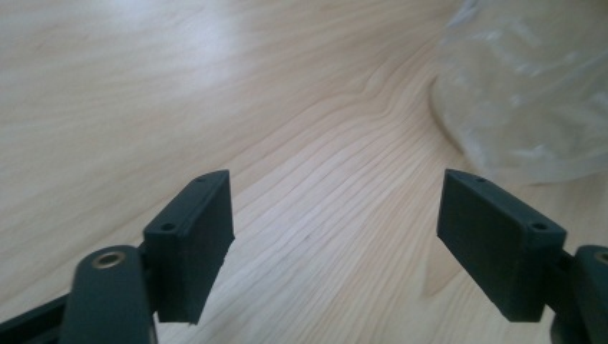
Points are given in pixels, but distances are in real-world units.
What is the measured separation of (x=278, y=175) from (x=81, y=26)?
0.199m

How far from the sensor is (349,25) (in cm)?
32.3

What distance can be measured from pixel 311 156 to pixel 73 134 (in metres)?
0.145

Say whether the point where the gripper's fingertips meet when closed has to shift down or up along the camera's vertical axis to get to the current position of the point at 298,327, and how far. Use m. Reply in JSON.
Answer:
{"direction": "down", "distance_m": 0.067}

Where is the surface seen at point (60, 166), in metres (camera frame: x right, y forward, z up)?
(-0.134, 0.170, 0.003)

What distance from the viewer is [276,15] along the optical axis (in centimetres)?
30.4

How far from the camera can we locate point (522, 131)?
0.619 ft

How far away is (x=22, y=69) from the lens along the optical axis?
203 millimetres

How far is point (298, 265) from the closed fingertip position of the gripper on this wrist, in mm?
68

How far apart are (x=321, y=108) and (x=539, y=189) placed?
17.9 cm

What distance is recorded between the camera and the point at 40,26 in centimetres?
22.9

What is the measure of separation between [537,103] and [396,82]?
12.3 cm

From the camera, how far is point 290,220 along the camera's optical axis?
0.591 ft

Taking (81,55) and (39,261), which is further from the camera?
(81,55)

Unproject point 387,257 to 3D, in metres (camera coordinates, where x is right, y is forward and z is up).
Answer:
(0.048, 0.179, -0.049)

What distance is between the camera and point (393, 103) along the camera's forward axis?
26.2 cm

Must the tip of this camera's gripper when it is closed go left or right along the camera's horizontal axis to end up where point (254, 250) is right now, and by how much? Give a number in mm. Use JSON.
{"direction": "left", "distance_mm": 36}

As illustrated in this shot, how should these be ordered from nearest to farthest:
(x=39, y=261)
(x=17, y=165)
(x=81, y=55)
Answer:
(x=39, y=261) → (x=17, y=165) → (x=81, y=55)

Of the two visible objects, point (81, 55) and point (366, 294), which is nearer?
point (366, 294)

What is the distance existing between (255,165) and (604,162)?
21.6 cm

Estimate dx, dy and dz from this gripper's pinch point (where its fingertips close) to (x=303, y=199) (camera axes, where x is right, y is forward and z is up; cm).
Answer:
(-1.0, 7.6, -0.9)

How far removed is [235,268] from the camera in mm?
158

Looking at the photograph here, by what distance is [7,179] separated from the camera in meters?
0.161

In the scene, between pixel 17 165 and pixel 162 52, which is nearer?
pixel 17 165

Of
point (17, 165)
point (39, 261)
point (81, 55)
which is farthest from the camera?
point (81, 55)

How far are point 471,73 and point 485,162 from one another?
0.194 feet

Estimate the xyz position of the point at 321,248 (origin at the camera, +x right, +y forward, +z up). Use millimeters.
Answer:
(10, 173, -43)
